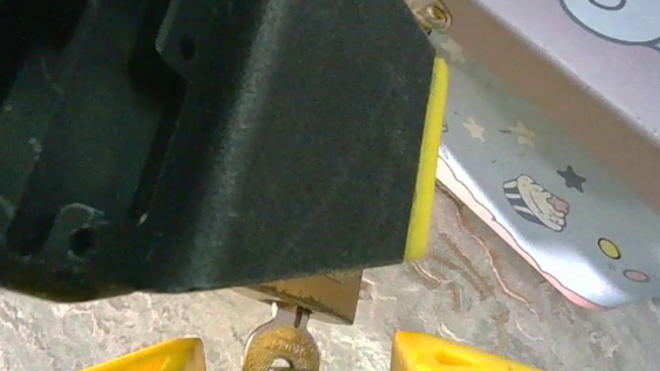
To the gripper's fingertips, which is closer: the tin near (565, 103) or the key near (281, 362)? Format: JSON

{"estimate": "key"}

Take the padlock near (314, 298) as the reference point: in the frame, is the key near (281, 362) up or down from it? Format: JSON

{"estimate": "down"}

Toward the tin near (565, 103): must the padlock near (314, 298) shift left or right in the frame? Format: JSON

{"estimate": "right"}

